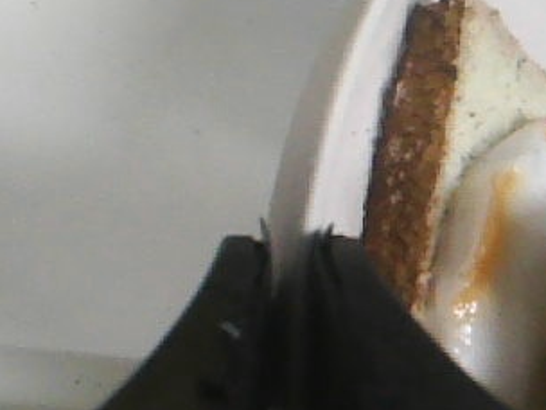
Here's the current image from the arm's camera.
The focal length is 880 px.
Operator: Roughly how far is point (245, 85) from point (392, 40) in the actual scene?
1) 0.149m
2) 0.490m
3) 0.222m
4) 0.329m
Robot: 1
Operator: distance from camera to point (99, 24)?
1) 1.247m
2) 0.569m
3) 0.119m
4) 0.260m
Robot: 4
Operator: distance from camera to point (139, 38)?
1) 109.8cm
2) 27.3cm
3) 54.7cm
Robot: 2
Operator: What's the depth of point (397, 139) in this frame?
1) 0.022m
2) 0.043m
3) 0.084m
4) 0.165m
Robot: 4
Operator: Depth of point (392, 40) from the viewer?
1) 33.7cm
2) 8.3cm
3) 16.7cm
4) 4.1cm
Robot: 3
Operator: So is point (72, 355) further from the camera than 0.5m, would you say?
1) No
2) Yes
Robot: 1
